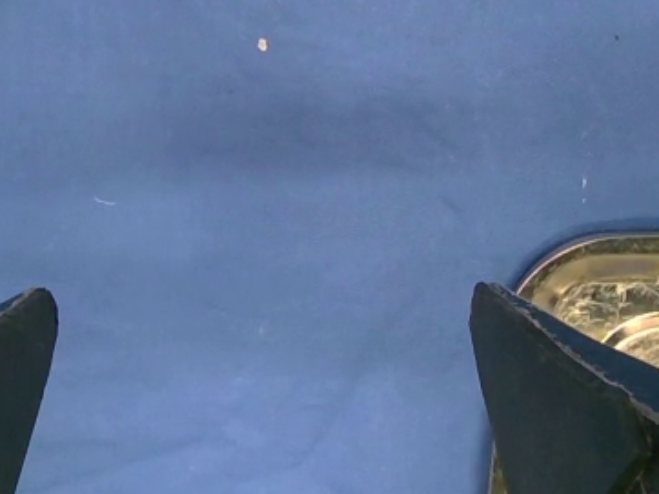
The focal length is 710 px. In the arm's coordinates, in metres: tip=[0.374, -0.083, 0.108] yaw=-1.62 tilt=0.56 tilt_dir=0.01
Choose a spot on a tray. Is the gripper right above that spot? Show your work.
Tray: pixel (645, 292)
Going straight down, the gripper lands at: (283, 176)
Gap right in the picture: about 0.125 m
Gap up in the picture: about -0.040 m
Picture right, in the arm's axes = (cos(yaw), sin(yaw)) = (cos(-1.62), sin(-1.62)) = (-0.049, -0.999)
Picture up, in the arm's axes = (-sin(yaw), cos(yaw)) = (0.999, -0.049)
Move = gap right * picture right + gap up * picture up = 0.125 * (-0.049, -0.999) + (-0.040) * (0.999, -0.049) = (-0.046, -0.123) m
New position = tip + move = (0.374, -0.083) + (-0.046, -0.123) = (0.328, -0.206) m
Length of the move = sqrt((-0.046)^2 + (-0.123)^2) = 0.131 m
Lined up (within 0.02 m)? 0.131 >= 0.02, so no
